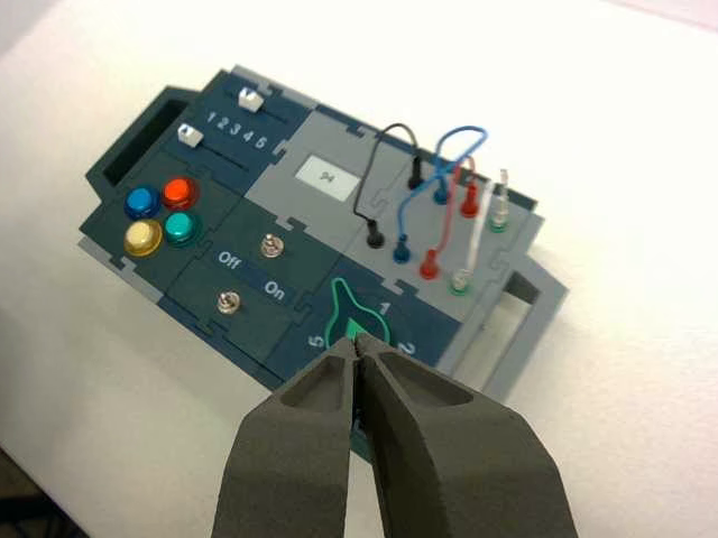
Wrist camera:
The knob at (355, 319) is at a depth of 32.7 centimeters.
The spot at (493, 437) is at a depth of 6.3 centimeters.
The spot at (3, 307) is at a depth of 46.7 centimeters.
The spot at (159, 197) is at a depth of 38.9 centimeters.
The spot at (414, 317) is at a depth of 32.9 centimeters.
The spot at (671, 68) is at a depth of 48.3 centimeters.
